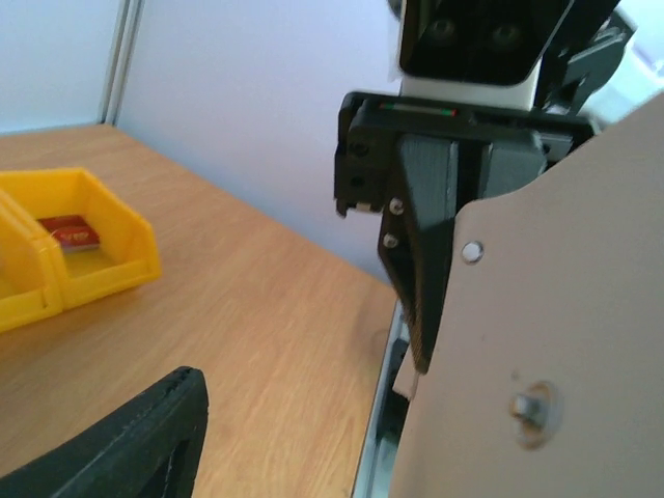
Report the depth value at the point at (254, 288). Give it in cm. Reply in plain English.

About 61.2 cm from the camera.

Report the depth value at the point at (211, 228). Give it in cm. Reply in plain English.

About 69.4 cm from the camera.

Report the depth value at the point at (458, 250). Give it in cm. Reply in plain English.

About 12.3 cm from the camera.

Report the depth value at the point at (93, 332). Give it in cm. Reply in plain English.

About 42.8 cm from the camera.

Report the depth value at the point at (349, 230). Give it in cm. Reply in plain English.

About 82.6 cm from the camera.

